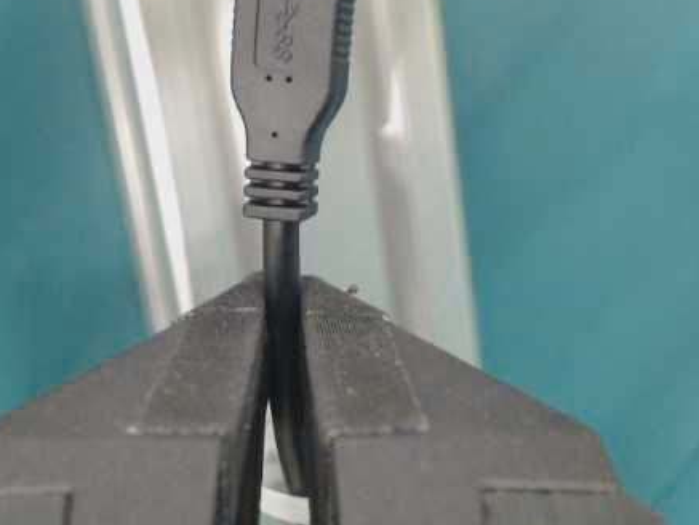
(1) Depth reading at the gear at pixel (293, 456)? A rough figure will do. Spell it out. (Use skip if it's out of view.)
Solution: skip
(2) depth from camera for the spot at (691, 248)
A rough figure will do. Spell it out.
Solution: Two hundred seventy-four millimetres
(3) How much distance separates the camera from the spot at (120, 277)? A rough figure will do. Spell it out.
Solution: Two hundred six millimetres
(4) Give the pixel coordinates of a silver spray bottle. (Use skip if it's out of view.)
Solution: skip
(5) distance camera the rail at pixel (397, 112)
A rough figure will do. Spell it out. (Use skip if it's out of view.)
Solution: Two hundred two millimetres
